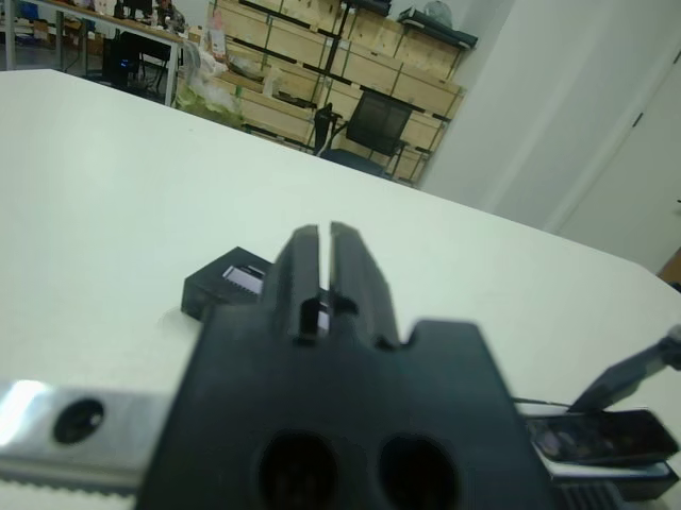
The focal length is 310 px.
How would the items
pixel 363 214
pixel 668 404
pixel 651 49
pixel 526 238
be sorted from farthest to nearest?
pixel 651 49
pixel 526 238
pixel 363 214
pixel 668 404

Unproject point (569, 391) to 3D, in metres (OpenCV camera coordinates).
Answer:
(0.196, 0.108, 0.245)

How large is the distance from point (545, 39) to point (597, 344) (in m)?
2.673

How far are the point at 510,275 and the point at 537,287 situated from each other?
3.8 cm

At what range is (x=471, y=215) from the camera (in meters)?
0.633

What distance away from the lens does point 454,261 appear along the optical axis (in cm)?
39.6

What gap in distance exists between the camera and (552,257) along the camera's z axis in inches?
21.95

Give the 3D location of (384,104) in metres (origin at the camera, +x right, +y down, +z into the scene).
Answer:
(0.457, -1.107, 2.291)

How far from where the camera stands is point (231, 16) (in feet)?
7.754

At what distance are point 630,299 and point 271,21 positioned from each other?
279.0 cm

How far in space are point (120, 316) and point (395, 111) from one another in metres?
2.485

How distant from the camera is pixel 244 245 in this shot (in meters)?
0.272

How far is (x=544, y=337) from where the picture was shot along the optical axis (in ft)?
1.000

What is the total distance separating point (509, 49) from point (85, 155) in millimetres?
2743

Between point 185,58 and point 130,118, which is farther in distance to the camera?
point 185,58

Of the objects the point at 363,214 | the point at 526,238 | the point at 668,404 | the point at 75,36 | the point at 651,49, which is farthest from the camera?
the point at 75,36

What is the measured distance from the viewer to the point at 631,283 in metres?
0.596

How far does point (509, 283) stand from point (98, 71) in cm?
413.8

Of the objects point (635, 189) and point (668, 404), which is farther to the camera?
point (635, 189)

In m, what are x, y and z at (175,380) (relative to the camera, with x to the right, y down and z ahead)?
(-0.071, 0.060, 0.151)

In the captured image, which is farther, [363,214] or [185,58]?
[185,58]

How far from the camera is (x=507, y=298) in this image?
355mm

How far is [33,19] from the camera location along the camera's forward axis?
3018 mm
